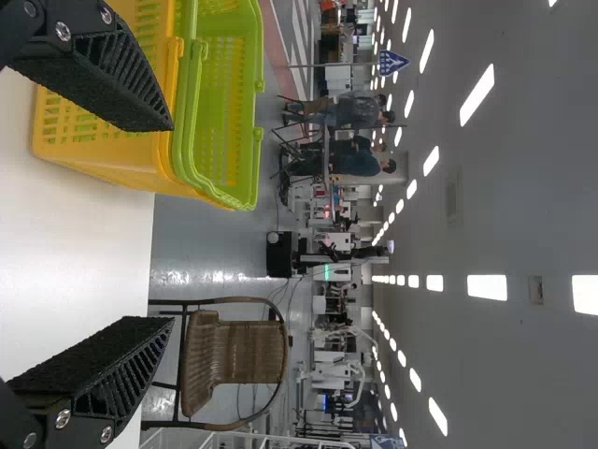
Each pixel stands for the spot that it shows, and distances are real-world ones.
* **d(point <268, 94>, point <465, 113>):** 105.3 in
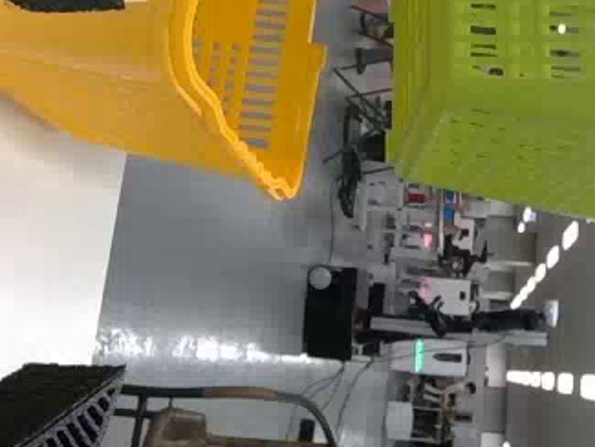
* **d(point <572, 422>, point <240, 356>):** 207.5 in
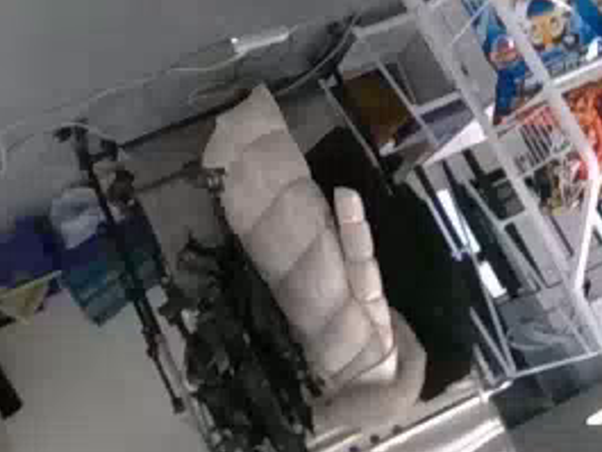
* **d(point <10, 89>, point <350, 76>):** 70.7 in
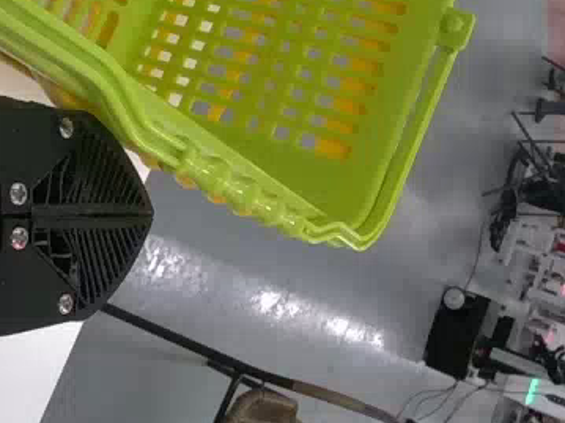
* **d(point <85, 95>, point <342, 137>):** 7.8 in
